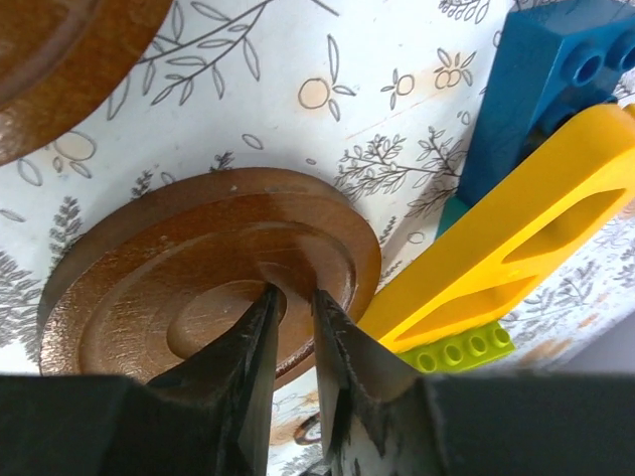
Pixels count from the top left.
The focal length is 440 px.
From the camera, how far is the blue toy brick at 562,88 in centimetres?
11.9 cm

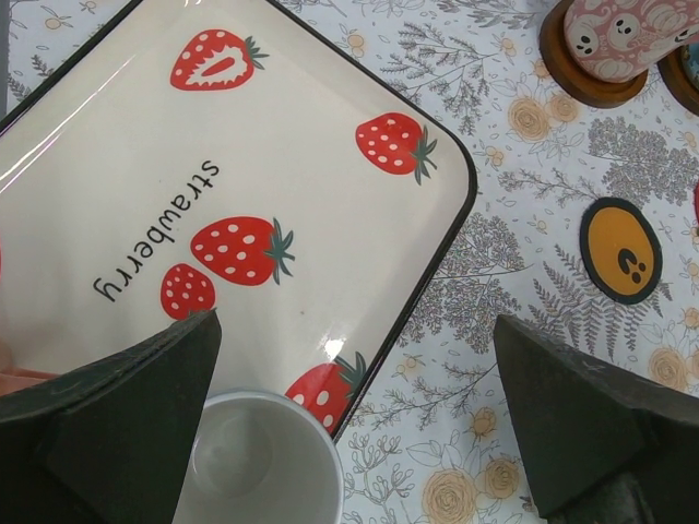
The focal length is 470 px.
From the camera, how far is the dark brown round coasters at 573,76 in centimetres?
40.2 cm

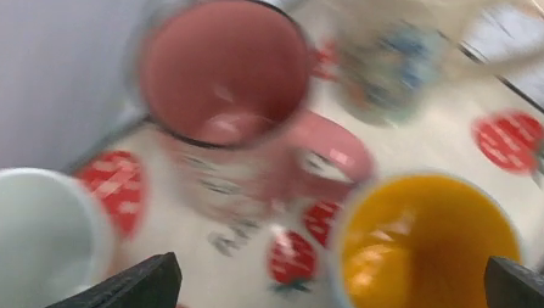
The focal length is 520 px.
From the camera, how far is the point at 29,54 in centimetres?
35.0 cm

